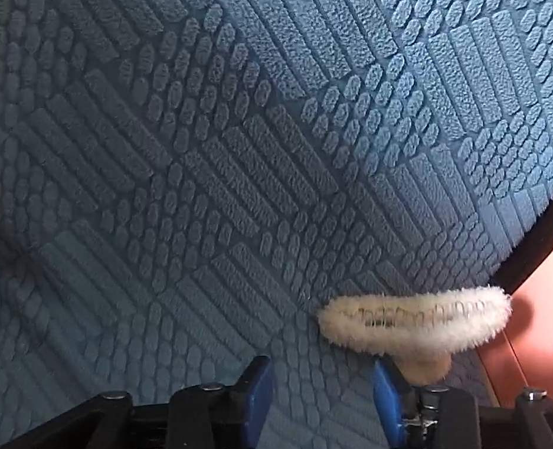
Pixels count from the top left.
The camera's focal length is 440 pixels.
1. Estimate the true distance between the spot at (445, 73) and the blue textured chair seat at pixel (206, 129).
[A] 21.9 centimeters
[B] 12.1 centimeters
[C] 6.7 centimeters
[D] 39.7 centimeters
B
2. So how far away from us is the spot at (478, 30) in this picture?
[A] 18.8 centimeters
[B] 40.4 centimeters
A
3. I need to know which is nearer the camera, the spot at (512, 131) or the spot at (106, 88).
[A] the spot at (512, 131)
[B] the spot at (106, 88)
B
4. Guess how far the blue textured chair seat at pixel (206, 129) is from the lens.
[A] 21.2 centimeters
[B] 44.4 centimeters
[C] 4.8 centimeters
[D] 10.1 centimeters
A
